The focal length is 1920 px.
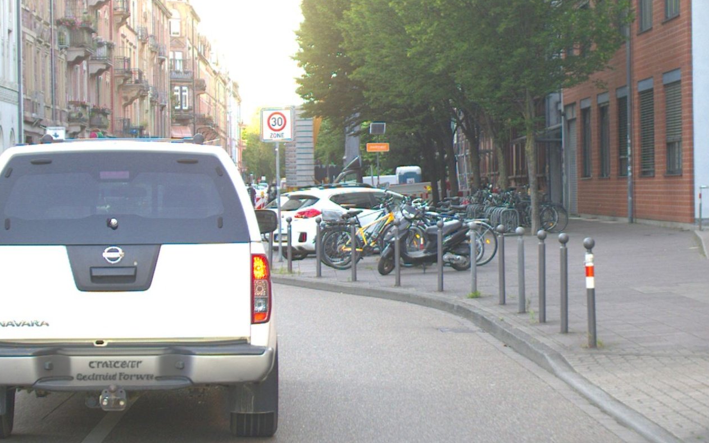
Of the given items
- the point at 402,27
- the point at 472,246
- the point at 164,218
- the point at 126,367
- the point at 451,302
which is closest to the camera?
the point at 126,367

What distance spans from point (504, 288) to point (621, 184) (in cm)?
3228

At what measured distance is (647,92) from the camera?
52.1 m

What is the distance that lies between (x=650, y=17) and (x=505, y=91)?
12.9 ft

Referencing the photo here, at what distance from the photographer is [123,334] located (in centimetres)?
1014

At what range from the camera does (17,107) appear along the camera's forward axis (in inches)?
2742

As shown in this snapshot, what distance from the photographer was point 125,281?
33.4ft

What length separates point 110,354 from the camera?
10.2 metres

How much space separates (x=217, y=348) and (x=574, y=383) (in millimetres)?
5676

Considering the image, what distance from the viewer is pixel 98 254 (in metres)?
10.2

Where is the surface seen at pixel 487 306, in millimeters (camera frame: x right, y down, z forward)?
(1609, 1025, 23258)

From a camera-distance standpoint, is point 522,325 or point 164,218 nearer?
point 164,218

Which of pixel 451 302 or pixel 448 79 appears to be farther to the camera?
pixel 448 79

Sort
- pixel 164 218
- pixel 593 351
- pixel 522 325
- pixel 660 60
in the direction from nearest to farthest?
pixel 164 218, pixel 593 351, pixel 522 325, pixel 660 60

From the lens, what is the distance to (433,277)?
29103 mm

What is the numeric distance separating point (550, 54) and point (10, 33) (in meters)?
28.4

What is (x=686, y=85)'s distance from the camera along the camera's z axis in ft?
157

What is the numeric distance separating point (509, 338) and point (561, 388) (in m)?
5.13

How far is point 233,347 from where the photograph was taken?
10.2 metres

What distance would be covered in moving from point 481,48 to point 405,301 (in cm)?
1952

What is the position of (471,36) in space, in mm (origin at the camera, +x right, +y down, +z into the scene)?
(2812, -4420, 46197)

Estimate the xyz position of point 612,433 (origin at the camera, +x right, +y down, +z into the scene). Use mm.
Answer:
(1601, 1311, 12008)

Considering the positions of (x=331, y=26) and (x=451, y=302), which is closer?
(x=451, y=302)
